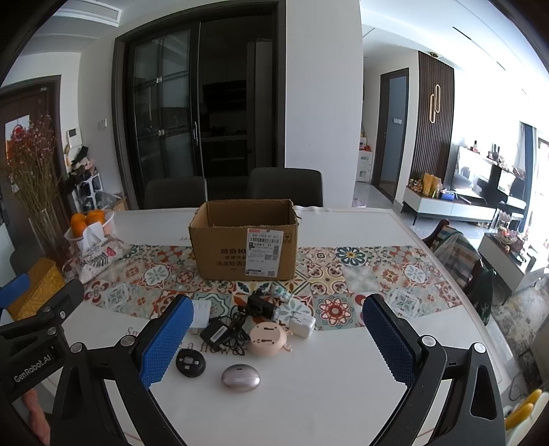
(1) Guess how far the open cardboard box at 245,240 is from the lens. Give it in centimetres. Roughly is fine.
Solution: Roughly 44 cm from the viewpoint.
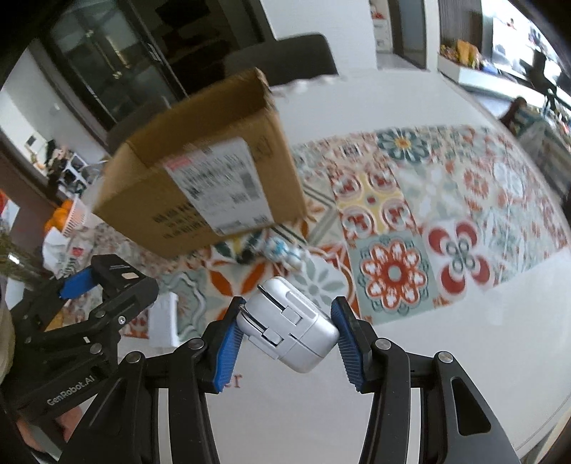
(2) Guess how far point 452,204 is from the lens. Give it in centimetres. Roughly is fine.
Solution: Roughly 23 cm from the viewpoint.
